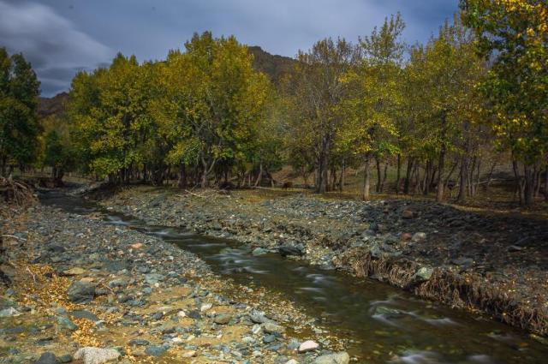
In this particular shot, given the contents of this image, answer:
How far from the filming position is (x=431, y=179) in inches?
2495

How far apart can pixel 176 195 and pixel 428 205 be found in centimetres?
3037

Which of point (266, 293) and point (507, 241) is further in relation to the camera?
point (507, 241)

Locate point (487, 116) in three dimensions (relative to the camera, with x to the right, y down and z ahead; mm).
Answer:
(10389, -3165, 18359)

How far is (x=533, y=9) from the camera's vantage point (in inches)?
596

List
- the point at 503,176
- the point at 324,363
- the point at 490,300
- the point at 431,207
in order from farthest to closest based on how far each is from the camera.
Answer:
the point at 503,176, the point at 431,207, the point at 490,300, the point at 324,363

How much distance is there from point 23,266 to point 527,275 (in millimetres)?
20014

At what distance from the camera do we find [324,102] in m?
44.9

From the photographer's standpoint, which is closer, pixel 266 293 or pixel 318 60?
pixel 266 293

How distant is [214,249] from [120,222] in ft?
49.8

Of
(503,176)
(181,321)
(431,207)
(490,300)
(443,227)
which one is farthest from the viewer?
(503,176)

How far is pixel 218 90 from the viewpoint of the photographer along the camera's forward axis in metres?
48.6

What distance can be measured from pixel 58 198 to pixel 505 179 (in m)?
75.4

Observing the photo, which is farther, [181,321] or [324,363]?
[181,321]

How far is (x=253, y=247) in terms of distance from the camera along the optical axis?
83.9 ft

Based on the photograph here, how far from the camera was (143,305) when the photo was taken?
13.0m

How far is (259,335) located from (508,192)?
63745 millimetres

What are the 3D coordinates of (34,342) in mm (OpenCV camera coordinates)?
(-5988, 4006, 9445)

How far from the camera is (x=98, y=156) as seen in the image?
59250mm

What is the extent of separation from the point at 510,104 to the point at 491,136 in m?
22.8

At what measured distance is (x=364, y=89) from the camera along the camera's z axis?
38188 mm

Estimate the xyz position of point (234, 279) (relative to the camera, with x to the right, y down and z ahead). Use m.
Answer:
(-1.89, 4.62, 17.88)

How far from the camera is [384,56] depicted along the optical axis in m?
37.0
